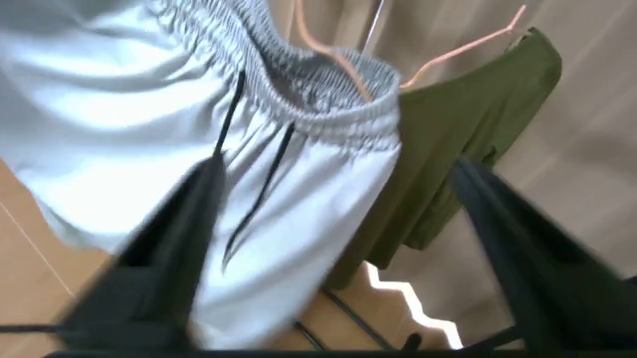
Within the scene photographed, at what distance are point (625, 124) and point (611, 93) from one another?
6.4cm

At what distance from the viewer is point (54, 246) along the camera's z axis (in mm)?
1091

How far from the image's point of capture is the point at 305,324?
104.9cm

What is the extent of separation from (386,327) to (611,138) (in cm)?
83.0

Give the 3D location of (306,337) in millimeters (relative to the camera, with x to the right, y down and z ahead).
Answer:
(-26, 499, 1018)

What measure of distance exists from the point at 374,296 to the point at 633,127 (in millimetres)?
850

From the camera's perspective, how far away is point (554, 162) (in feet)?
2.096

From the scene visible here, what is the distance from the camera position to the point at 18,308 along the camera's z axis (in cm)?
97.6

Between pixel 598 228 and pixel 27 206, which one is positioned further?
pixel 27 206

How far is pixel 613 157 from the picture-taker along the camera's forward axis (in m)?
0.576

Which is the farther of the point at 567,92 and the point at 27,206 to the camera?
the point at 27,206

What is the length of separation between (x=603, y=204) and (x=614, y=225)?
2.33 inches

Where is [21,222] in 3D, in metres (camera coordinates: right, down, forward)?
(-1.024, 0.147, 1.117)

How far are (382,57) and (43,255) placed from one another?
4.062ft

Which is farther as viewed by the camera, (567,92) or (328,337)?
(328,337)

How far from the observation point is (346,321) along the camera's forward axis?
1077mm

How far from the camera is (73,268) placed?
106.6cm

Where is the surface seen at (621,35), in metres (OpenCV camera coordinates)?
(0.452, -0.214, 0.468)

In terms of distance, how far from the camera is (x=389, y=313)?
1.116m

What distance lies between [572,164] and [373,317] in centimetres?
75.6

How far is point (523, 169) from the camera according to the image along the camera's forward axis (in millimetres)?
687
